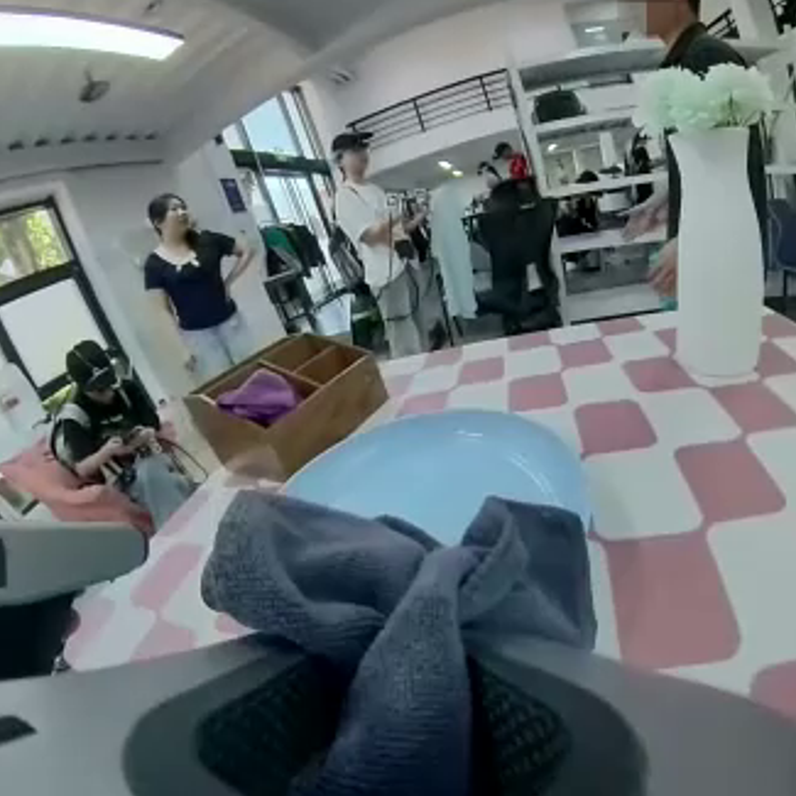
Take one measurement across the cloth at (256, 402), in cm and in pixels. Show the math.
True span ≈ 6.7 cm
Opposite edges: (238, 416), (288, 380)
Span in pixels = √((288 - 238)² + (416 - 380)²) = 62 px
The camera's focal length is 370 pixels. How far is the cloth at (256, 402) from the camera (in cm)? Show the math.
Distance from the camera = focal length × true span / span in pixels = 370 × 6.7 / 62 = 40.0 cm
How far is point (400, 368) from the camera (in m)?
0.61
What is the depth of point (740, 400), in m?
0.27
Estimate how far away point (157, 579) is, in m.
0.33
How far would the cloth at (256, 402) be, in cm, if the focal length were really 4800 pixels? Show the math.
Distance from the camera = focal length × true span / span in pixels = 4800 × 6.7 / 62 = 518.7 cm
